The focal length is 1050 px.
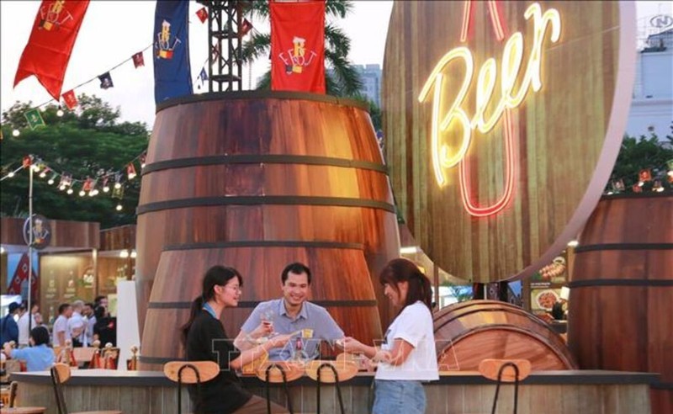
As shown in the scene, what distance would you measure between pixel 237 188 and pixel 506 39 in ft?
6.87

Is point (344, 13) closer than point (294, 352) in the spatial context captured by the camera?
No

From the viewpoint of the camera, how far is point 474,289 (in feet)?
25.0

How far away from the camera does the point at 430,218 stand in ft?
24.8

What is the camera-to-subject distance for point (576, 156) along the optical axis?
6.06m

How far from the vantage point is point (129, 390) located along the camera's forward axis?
21.4 ft

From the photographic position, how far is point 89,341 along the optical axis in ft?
58.8

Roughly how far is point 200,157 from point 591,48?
2890 millimetres

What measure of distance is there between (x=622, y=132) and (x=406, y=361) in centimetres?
177

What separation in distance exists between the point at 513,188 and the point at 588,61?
1.09 metres

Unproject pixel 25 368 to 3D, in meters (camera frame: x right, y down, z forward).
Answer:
(-3.24, 1.68, 10.95)

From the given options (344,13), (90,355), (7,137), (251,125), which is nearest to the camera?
(251,125)

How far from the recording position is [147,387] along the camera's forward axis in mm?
6449

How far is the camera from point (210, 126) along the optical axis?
7469mm

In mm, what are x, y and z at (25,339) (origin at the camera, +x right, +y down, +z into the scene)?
(-5303, 2260, 17938)

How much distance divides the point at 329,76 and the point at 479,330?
19.8 metres

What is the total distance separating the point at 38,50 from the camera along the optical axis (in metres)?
10.0

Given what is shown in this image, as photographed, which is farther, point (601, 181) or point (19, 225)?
point (19, 225)

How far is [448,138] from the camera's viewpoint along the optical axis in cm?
738

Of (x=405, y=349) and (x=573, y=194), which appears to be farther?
(x=573, y=194)

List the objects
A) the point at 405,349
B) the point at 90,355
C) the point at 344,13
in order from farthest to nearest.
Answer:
the point at 344,13 → the point at 90,355 → the point at 405,349

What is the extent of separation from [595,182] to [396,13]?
2648mm

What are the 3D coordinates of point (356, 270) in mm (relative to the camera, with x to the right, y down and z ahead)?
(138, 444, 7352)
